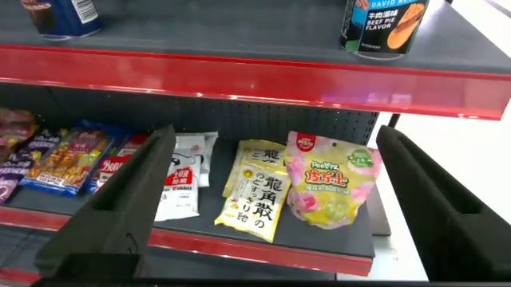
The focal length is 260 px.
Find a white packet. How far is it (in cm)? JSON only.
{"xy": [178, 206], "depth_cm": 59.8}
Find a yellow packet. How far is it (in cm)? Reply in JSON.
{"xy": [254, 202], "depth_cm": 59.8}
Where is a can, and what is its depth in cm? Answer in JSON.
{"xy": [65, 18], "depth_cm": 25.7}
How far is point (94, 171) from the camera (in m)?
0.68
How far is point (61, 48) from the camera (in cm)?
26.2
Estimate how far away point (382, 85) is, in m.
0.23
